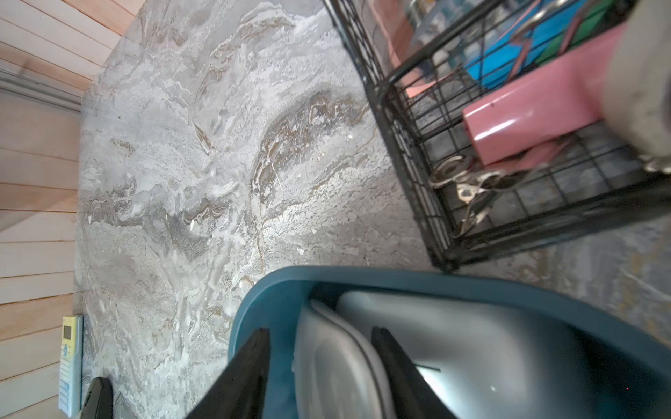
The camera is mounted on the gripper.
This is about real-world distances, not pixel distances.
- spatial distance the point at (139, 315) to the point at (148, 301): 0.04 m
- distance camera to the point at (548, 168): 0.11 m
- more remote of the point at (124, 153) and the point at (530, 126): the point at (124, 153)
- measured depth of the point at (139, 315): 0.33 m
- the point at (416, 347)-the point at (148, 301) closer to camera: the point at (416, 347)
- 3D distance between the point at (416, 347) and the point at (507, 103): 0.11 m
